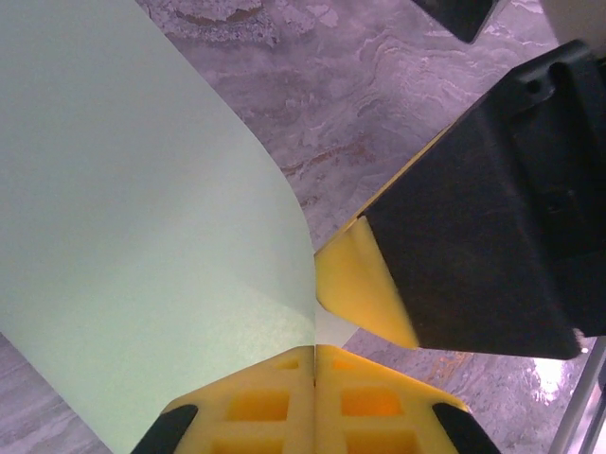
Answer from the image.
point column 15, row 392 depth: 11.2 cm
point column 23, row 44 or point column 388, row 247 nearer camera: point column 388, row 247
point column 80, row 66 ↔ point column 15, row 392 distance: 11.1 cm
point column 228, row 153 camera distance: 15.3 cm
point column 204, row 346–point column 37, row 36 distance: 12.5 cm
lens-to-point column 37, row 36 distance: 12.9 cm
